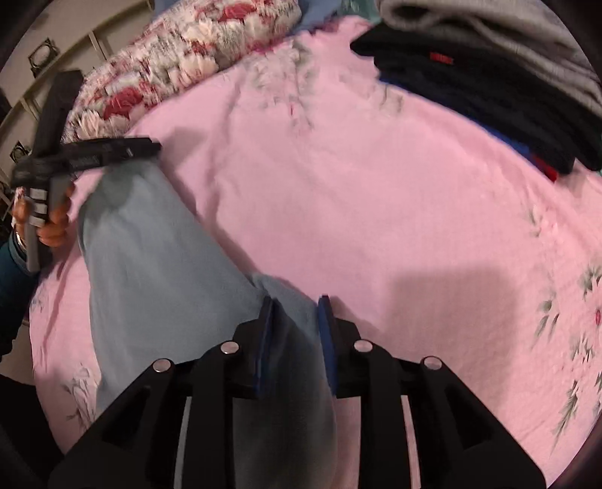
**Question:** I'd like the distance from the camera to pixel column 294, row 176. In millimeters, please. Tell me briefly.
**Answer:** About 174 mm from the camera.

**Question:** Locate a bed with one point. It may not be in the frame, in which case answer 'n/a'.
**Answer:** column 358, row 196

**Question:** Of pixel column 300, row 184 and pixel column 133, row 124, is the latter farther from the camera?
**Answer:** Yes

